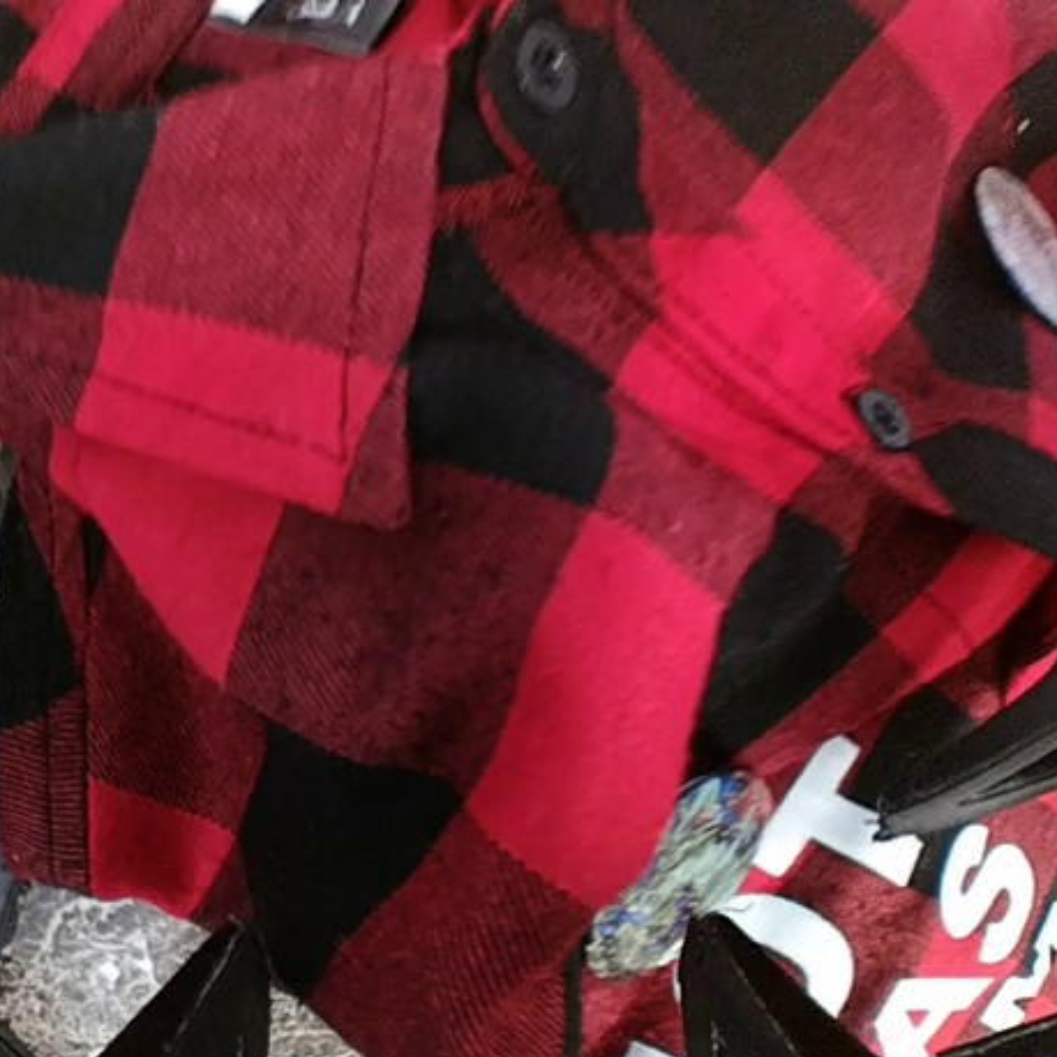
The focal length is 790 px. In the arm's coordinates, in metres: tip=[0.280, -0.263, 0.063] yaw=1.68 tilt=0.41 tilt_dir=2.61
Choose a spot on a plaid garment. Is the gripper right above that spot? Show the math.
Plaid garment: at (511, 460)
Spot straight below the gripper: (458, 970)
Offset right in the image ≈ 0.008 m
Offset up in the image ≈ 0.065 m
Image right, in the arm's axes = (cos(yaw), sin(yaw)) = (cos(1.68), sin(1.68)) = (-0.109, 0.994)
Image up, in the arm's axes = (-sin(yaw), cos(yaw)) = (-0.994, -0.109)
Move = offset right · image right + offset up · image up = 0.008 · (-0.109, 0.994) + 0.065 · (-0.994, -0.109) = (-0.065, 0.001) m
New position = tip + move = (0.280, -0.263) + (-0.065, 0.001) = (0.215, -0.262) m
Distance to move = √((-0.065)² + 0.001²) = 0.065 m
Lined up (within 0.02 m)? 0.065 ≥ 0.02, so no
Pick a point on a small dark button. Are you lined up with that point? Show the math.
Small dark button: at (548, 56)
Spot straight below the gripper: (458, 970)
Offset right in the image ≈ 0.015 m
Offset up in the image ≈ 0.117 m
Image right, in the arm's axes = (cos(yaw), sin(yaw)) = (cos(1.68), sin(1.68)) = (-0.109, 0.994)
Image up, in the arm's axes = (-sin(yaw), cos(yaw)) = (-0.994, -0.109)
Move = offset right · image right + offset up · image up = 0.015 · (-0.109, 0.994) + 0.117 · (-0.994, -0.109) = (-0.118, 0.002) m
New position = tip + move = (0.280, -0.263) + (-0.118, 0.002) = (0.162, -0.261) m
Distance to move = √((-0.118)² + 0.002²) = 0.118 m
Lined up (within 0.02 m)? 0.118 ≥ 0.02, so no
